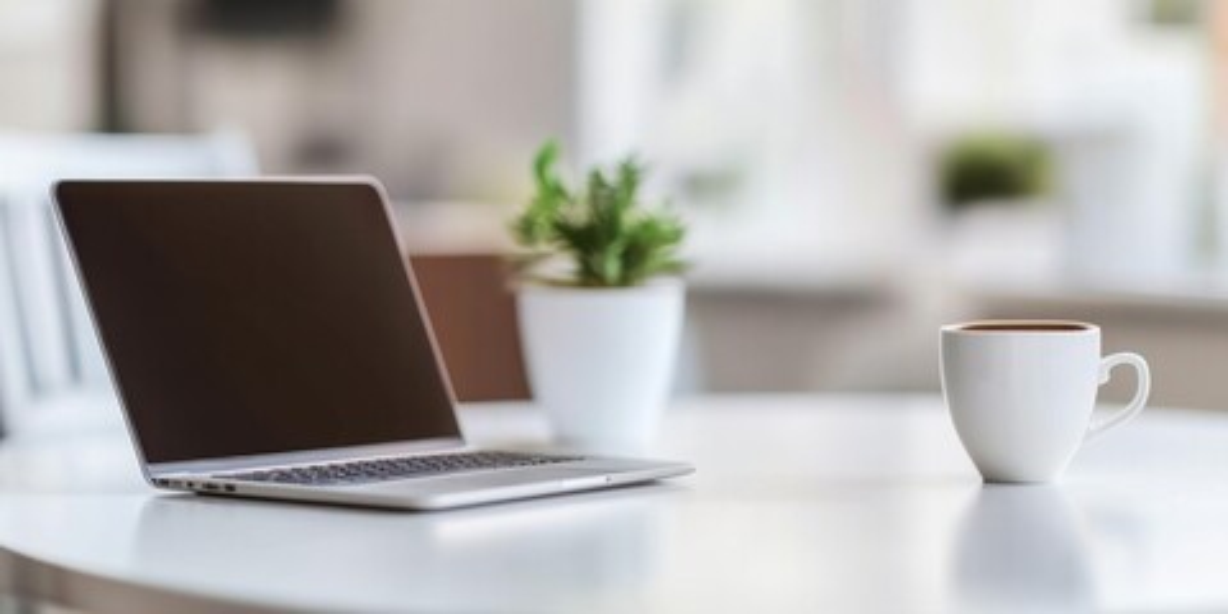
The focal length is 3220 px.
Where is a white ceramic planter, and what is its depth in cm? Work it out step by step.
Location: (602, 359)
Endpoints: (599, 290), (605, 448)
Size in the image = sqrt((605 - 599)^2 + (448 - 290)^2) = 158 px
Actual size ≈ 9.8 cm
Distance from the camera = focal length * actual size / size in the image = 3220 * 9.8 / 158 = 199.7 cm
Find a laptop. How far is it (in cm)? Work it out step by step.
Location: (290, 349)
Endpoints: (60, 216), (689, 472)
Size in the image = sqrt((689 - 60)^2 + (472 - 216)^2) = 679 px
Actual size ≈ 37.9 cm
Distance from the camera = focal length * actual size / size in the image = 3220 * 37.9 / 679 = 179.7 cm
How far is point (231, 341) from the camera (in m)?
1.795
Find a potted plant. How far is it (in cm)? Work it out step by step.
Location: (599, 303)
Endpoints: (553, 144), (610, 448)
Size in the image = sqrt((610 - 553)^2 + (448 - 144)^2) = 309 px
Actual size ≈ 19.0 cm
Distance from the camera = focal length * actual size / size in the image = 3220 * 19.0 / 309 = 198.0 cm
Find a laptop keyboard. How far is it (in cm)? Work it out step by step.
Location: (397, 469)
Endpoints: (216, 477), (582, 456)
Size in the image = sqrt((582 - 216)^2 + (477 - 456)^2) = 367 px
Actual size ≈ 19.7 cm
Distance from the camera = focal length * actual size / size in the image = 3220 * 19.7 / 367 = 172.8 cm
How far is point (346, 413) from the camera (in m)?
1.820
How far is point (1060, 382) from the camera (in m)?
1.730
